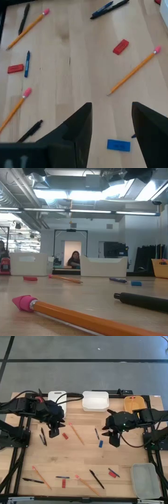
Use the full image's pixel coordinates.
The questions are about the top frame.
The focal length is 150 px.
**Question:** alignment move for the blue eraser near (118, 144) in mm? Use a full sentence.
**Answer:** To aim the arm at the blue eraser near (118, 144), jog it 32 millimeters to the right and 185 millimeters down.

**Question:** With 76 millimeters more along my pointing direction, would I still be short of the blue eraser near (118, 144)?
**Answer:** yep

